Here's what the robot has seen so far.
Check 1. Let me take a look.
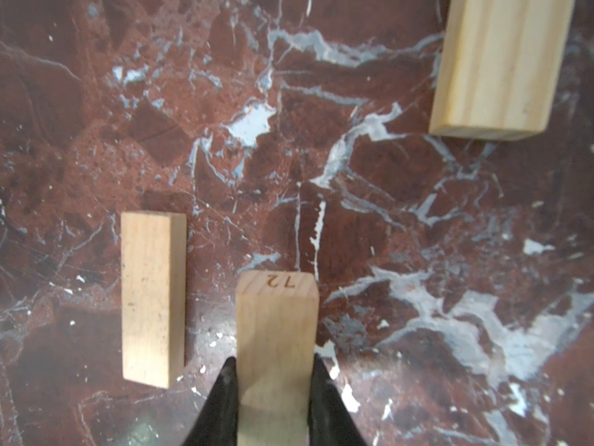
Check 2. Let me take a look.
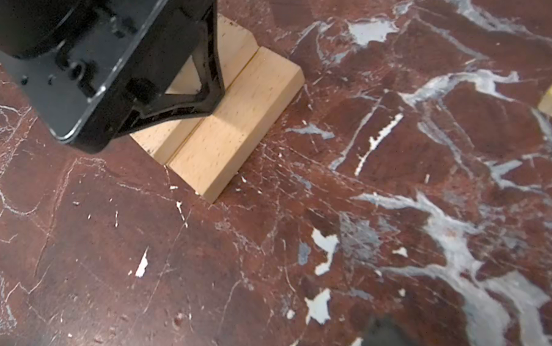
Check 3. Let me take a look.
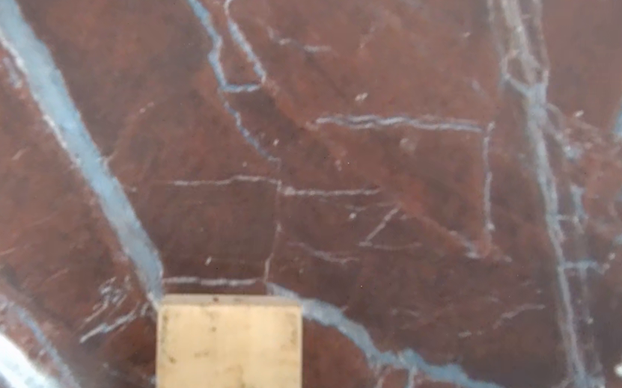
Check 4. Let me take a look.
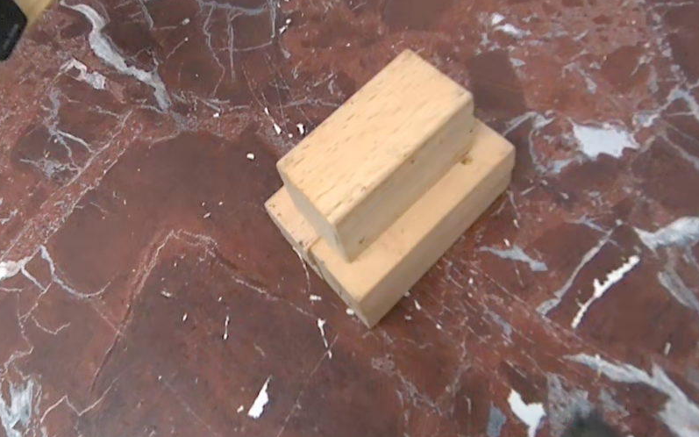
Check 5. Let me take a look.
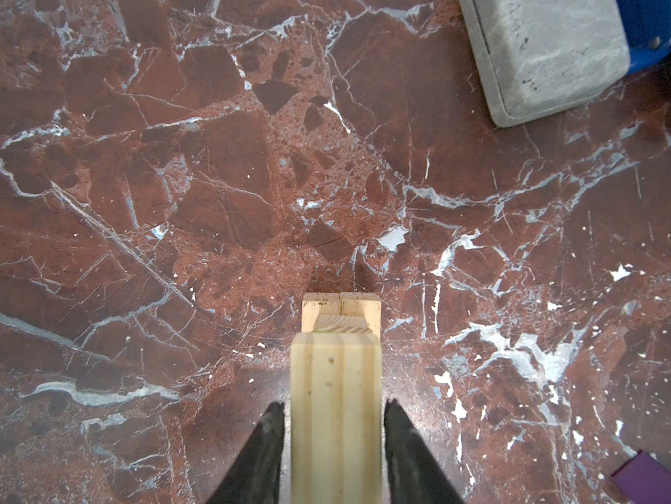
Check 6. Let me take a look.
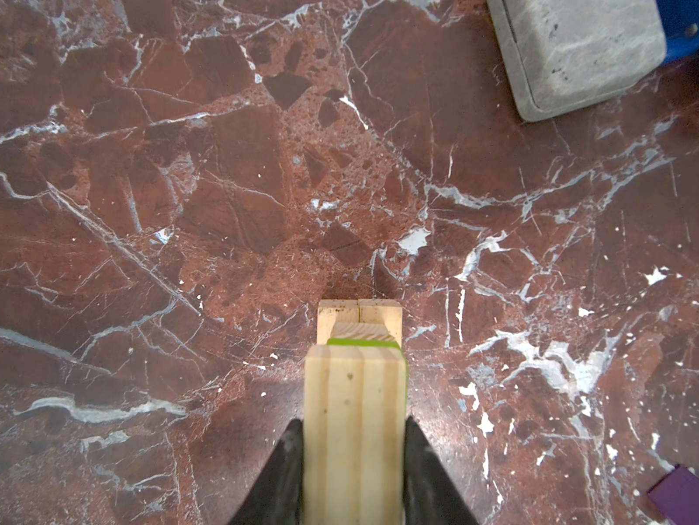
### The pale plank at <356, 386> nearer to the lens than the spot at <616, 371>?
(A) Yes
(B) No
(A)

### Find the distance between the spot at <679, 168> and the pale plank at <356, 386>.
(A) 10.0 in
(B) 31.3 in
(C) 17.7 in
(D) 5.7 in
(A)

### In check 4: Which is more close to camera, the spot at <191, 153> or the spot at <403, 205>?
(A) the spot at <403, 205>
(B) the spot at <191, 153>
(A)

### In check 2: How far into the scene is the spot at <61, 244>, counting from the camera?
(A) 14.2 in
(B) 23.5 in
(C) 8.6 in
(C)

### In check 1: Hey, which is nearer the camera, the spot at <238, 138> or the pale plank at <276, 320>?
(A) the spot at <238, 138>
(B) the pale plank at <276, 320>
(B)

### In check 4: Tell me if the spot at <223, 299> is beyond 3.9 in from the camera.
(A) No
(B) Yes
(B)

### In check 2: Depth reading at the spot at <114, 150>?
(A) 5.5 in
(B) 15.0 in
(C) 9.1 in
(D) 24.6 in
(C)

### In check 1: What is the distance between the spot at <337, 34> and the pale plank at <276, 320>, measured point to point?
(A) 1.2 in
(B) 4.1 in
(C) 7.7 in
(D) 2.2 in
(B)

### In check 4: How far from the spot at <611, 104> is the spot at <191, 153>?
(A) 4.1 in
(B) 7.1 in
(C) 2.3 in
(B)

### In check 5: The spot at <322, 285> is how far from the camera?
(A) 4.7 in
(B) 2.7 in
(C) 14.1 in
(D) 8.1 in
(D)

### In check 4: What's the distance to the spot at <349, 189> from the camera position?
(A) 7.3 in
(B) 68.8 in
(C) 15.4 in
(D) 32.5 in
(A)

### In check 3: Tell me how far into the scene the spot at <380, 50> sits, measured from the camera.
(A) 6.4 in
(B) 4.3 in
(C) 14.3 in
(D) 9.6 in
(B)

